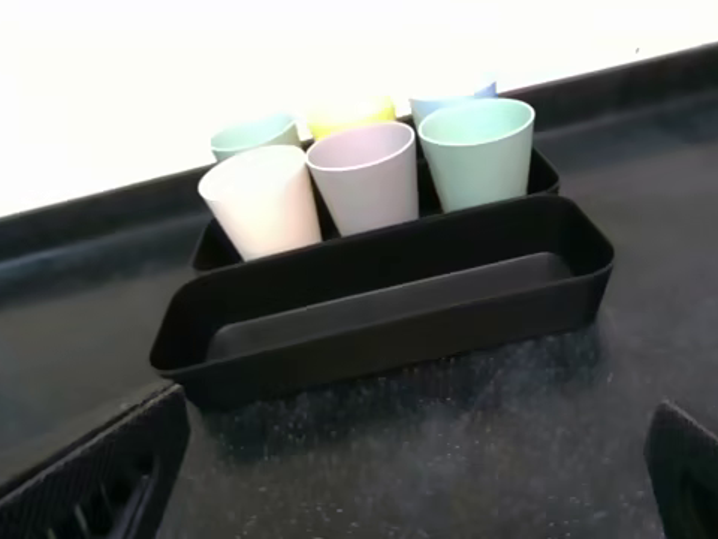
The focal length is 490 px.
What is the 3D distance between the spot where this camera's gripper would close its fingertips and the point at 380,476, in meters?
0.149

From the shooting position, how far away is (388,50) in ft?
1.428

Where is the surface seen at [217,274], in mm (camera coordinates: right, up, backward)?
(-93, -4, -328)

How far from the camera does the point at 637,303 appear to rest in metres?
0.274

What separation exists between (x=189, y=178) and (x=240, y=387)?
0.925 ft

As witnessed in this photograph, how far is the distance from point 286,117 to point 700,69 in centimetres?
39.8

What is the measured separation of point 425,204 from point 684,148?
233mm

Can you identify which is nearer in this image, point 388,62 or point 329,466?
point 329,466

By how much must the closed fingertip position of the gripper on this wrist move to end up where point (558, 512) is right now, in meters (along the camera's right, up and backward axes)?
(0.077, -0.066, -0.100)

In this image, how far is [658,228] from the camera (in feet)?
1.059

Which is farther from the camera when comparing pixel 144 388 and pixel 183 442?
pixel 144 388

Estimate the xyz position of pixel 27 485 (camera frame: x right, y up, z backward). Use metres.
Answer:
(-0.049, -0.032, -0.074)

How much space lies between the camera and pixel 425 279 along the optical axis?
339mm

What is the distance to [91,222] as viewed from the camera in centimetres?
51.2

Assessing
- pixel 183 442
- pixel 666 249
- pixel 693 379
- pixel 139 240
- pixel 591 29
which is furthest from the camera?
pixel 139 240

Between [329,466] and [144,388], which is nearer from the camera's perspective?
[329,466]

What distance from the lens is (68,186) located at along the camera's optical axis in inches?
19.87

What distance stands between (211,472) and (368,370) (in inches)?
3.85

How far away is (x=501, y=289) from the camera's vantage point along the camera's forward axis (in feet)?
1.027

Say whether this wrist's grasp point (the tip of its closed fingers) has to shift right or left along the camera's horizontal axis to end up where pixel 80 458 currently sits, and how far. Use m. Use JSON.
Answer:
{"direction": "left", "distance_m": 0.053}

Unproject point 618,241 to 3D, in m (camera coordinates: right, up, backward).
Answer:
(0.179, 0.019, -0.322)

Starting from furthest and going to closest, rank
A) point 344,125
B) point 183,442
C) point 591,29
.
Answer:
1. point 591,29
2. point 344,125
3. point 183,442

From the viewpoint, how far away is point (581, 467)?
0.682 ft

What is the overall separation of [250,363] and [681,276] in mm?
259

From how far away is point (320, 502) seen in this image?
22.9 cm

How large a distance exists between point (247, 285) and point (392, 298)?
0.326ft

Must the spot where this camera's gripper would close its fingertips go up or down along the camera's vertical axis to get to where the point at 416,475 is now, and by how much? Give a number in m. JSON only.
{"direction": "down", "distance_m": 0.061}
